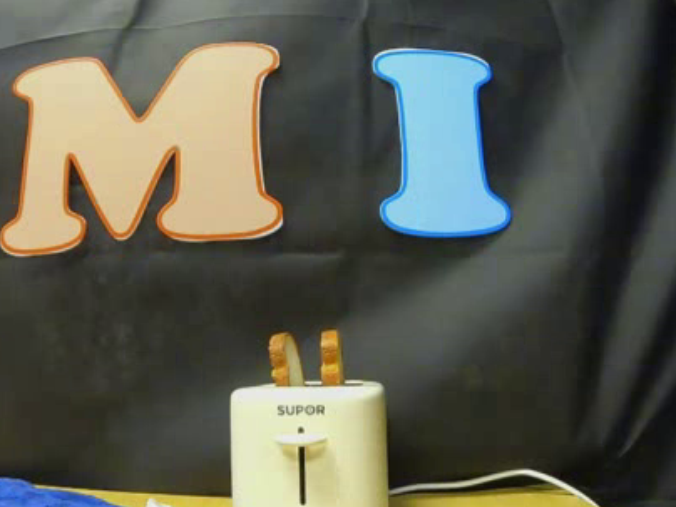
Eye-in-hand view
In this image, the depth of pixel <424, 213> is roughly 68 centimetres.
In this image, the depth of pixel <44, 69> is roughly 70 centimetres.
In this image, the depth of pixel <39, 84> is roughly 69 centimetres.
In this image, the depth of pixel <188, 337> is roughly 66 centimetres.
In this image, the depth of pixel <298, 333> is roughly 66 centimetres.
